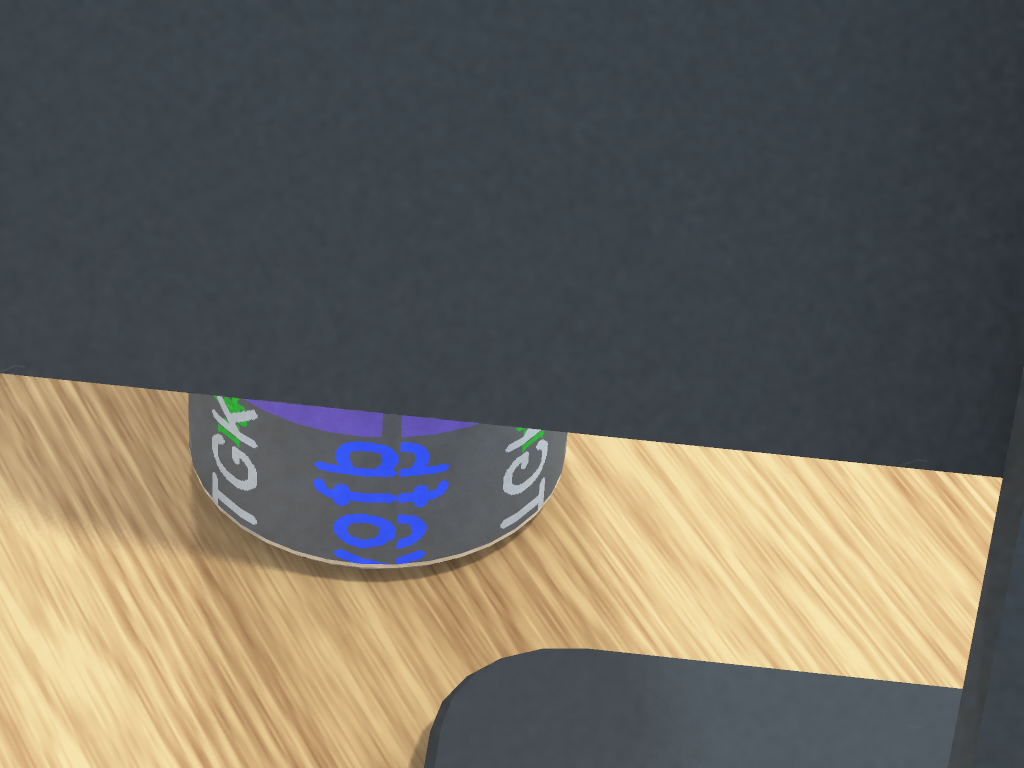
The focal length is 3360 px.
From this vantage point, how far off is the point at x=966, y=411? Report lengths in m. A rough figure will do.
0.46 m

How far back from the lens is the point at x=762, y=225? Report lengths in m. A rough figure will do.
0.44 m

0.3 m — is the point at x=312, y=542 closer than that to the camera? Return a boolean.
False

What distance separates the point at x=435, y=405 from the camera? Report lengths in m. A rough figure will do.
0.47 m

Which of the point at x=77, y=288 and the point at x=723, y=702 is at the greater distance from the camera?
The point at x=723, y=702

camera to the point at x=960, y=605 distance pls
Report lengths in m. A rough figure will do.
0.64 m

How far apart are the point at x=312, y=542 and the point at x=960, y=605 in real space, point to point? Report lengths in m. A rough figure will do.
0.12 m

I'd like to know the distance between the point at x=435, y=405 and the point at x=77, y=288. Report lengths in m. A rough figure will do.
0.05 m

